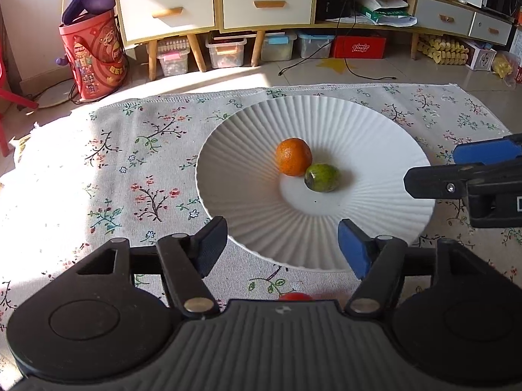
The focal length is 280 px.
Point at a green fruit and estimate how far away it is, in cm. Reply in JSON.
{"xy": [321, 177], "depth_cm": 24.8}
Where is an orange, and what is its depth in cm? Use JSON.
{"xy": [293, 156], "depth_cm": 25.8}
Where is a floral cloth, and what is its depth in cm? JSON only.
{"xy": [102, 165], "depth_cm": 27.6}
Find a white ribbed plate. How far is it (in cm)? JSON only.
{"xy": [253, 134], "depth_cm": 28.8}
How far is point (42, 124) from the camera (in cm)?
87.6
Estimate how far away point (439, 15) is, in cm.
117.7
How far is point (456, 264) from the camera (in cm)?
7.7
